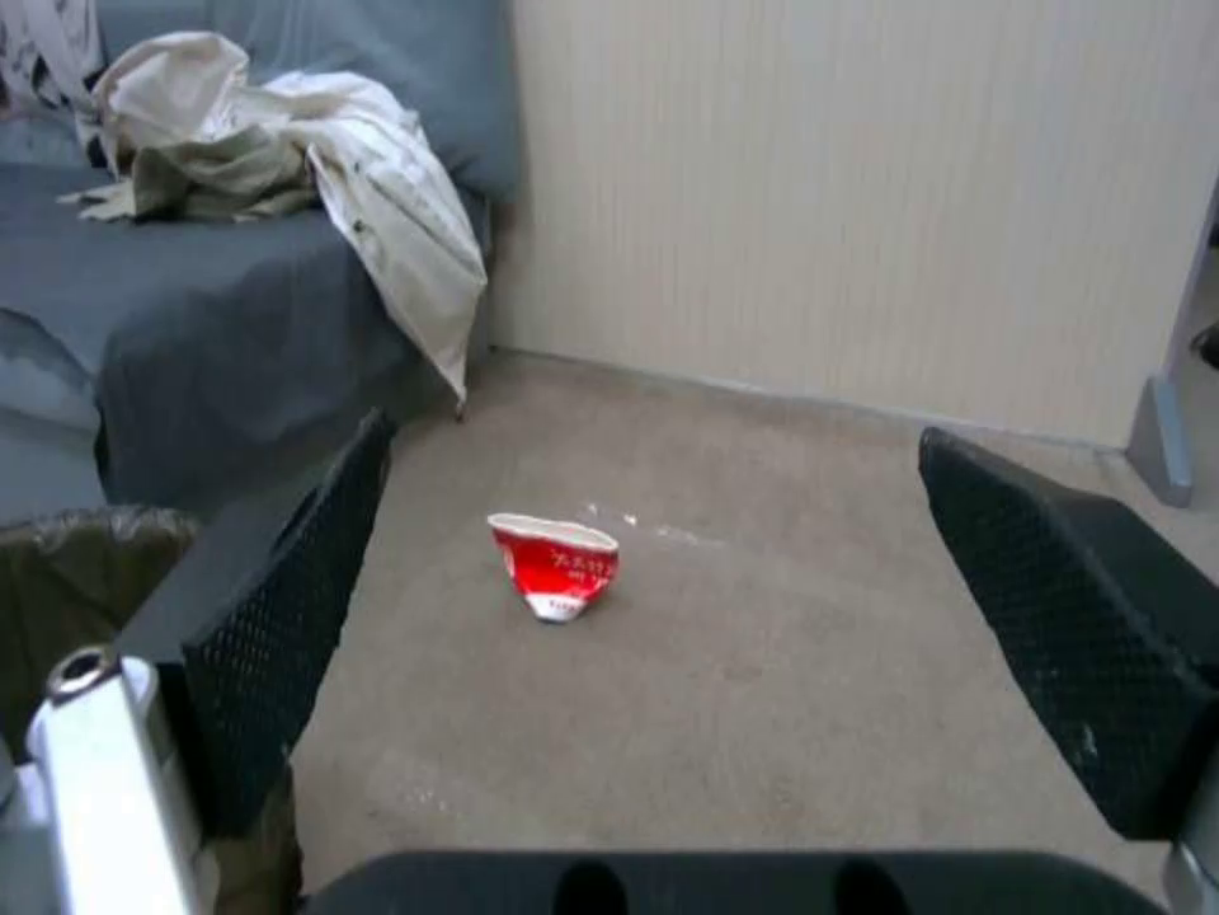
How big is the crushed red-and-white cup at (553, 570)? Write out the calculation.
Real span ≈ 12.7 cm
Edge pixels: (504, 563), (611, 579)
Span in pixels = √((611 - 504)² + (579 - 563)²) = 108 px
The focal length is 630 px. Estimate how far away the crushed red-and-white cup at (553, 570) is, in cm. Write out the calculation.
Depth = focal length × real span / span in pixels = 630 × 12.7 / 108 = 74.1 cm
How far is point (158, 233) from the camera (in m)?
0.859
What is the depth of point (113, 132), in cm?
110.5
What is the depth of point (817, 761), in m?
0.565
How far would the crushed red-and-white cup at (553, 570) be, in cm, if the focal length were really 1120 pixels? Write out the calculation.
Depth = focal length × real span / span in pixels = 1120 × 12.7 / 108 = 131.7 cm
